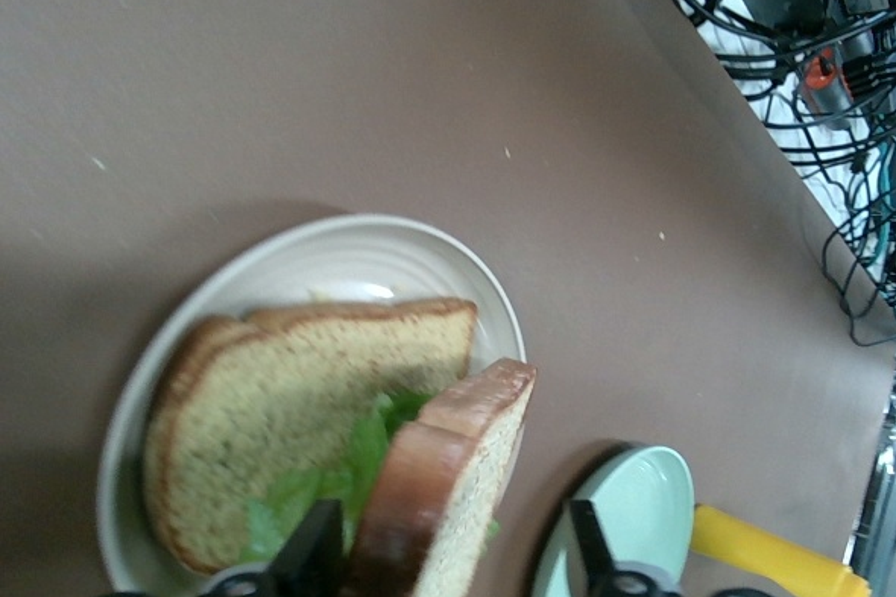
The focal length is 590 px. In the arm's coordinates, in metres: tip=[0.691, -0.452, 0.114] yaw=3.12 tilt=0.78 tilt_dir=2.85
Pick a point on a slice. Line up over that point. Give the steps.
Slice: at (265, 392)
Going straight down, the gripper lands at: (451, 525)
Offset right in the image: about -0.011 m
Offset up in the image: about 0.015 m
Image right, in the arm's axes = (cos(yaw), sin(yaw)) = (cos(3.12), sin(3.12)) = (-1.000, 0.022)
Image up, in the arm's axes = (-sin(yaw), cos(yaw)) = (-0.022, -1.000)
Move = offset right * image right + offset up * image up = -0.011 * (-1.000, 0.022) + 0.015 * (-0.022, -1.000) = (0.011, -0.015) m
Target = tip + move = (0.691, -0.452) + (0.011, -0.015) = (0.702, -0.467) m
Distance to move = sqrt(0.011^2 + (-0.015)^2) = 0.019 m
Already lined up (within 0.02 m)? 0.019 < 0.02, so yes
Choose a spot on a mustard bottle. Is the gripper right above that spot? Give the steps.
Mustard bottle: at (817, 579)
Going straight down, the gripper lands at: (451, 525)
Offset right in the image: about 0.360 m
Offset up in the image: about -0.237 m
Image right, in the arm's axes = (cos(yaw), sin(yaw)) = (cos(3.12), sin(3.12)) = (-1.000, 0.022)
Image up, in the arm's axes = (-sin(yaw), cos(yaw)) = (-0.022, -1.000)
Move = offset right * image right + offset up * image up = 0.360 * (-1.000, 0.022) + (-0.237) * (-0.022, -1.000) = (-0.355, 0.245) m
Target = tip + move = (0.691, -0.452) + (-0.355, 0.245) = (0.336, -0.207) m
Distance to move = sqrt((-0.355)^2 + 0.245^2) = 0.431 m
Lined up (within 0.02 m)? 0.431 >= 0.02, so no
